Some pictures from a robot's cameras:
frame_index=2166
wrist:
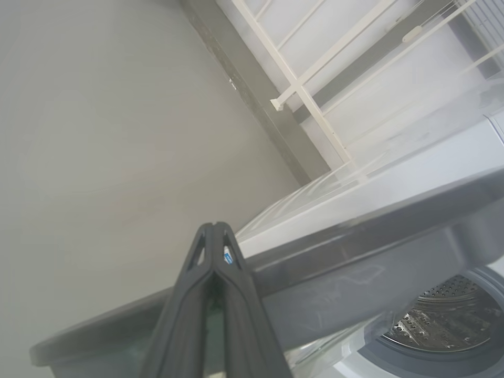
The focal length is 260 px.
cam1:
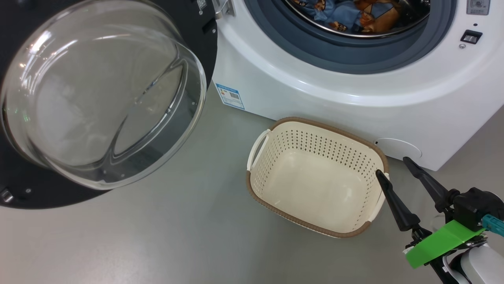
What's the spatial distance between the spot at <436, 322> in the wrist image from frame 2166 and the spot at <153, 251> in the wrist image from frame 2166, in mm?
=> Approx. 675 mm
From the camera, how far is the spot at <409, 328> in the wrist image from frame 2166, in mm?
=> Approx. 544 mm
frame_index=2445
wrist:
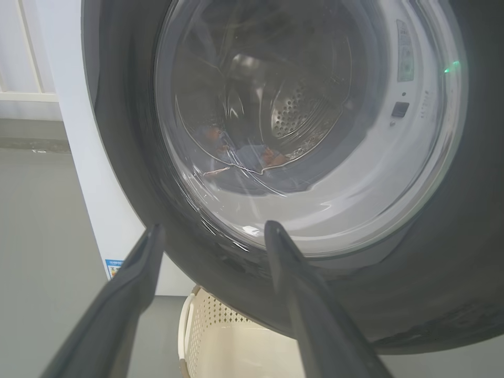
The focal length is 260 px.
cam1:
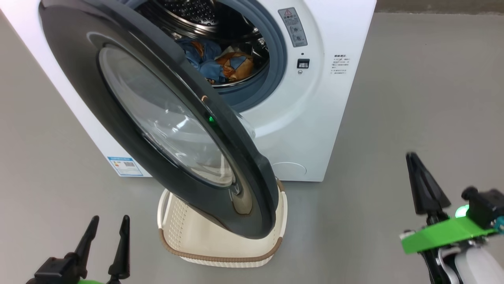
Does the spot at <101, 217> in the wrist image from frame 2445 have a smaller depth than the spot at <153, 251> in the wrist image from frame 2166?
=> Yes
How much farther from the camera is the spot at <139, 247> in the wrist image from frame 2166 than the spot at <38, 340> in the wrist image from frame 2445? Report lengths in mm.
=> 264 mm
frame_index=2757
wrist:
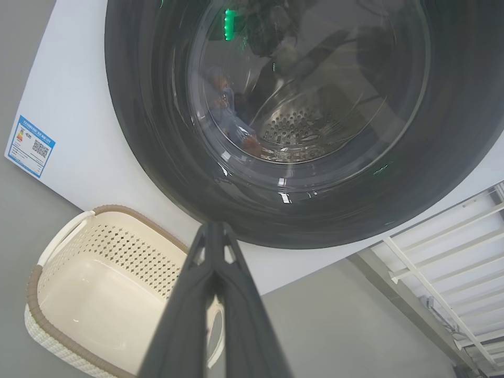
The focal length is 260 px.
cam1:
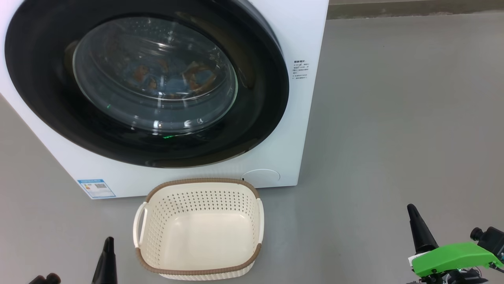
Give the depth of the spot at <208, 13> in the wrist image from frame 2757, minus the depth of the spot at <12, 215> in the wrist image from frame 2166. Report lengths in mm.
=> -147 mm
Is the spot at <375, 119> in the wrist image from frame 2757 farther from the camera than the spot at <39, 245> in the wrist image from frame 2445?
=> No
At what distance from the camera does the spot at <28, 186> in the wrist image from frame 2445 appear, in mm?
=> Approx. 758 mm
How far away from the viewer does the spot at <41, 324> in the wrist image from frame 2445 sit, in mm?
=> Approx. 435 mm
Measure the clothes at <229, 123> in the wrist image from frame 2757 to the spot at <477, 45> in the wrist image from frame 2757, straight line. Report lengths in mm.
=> Approx. 314 mm
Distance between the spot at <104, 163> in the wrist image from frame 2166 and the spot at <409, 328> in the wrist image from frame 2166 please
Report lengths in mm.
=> Approx. 849 mm
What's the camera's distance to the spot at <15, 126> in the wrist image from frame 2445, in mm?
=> Approx. 930 mm
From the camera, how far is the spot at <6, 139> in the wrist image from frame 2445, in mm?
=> Approx. 874 mm
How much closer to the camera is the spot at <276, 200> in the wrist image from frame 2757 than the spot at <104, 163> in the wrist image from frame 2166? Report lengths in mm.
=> 250 mm
